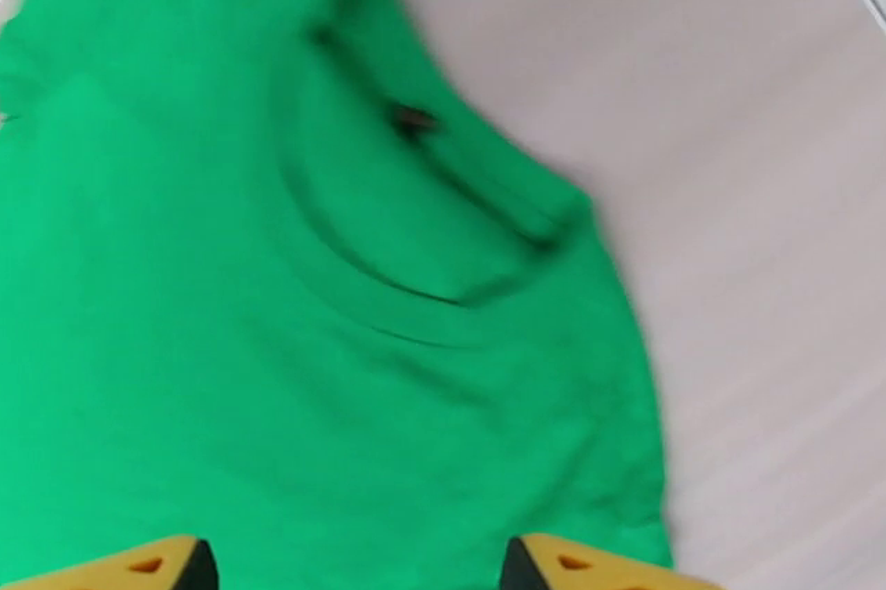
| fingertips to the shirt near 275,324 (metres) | 0.174 |
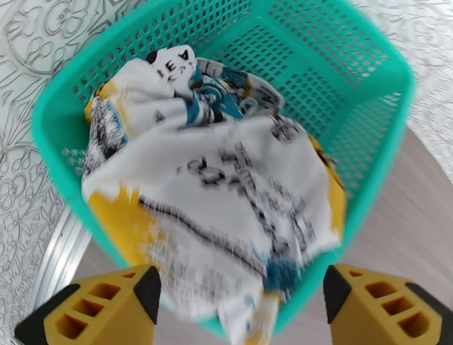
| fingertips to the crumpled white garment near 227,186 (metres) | 0.065 |
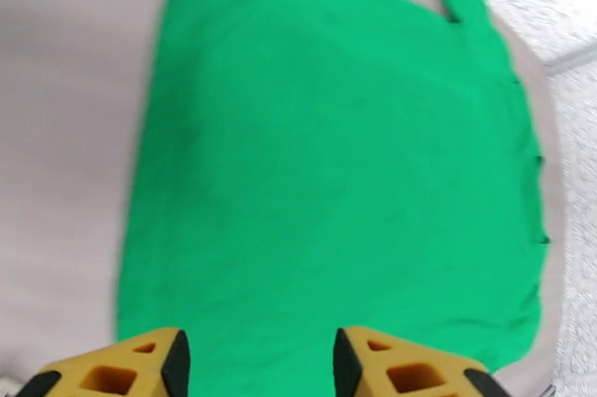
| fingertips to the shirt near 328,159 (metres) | 0.227 |
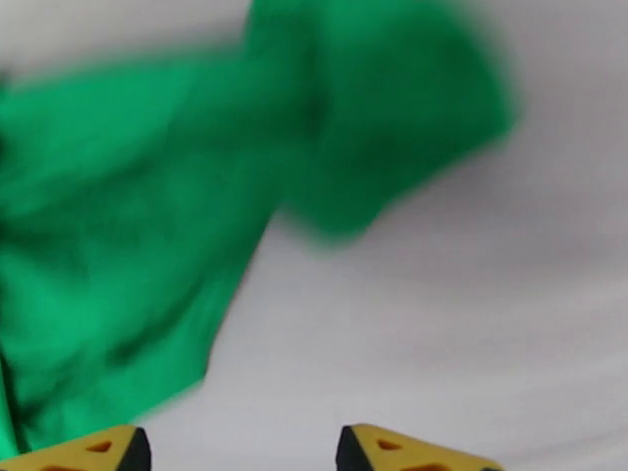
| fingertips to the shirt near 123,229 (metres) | 0.121 |
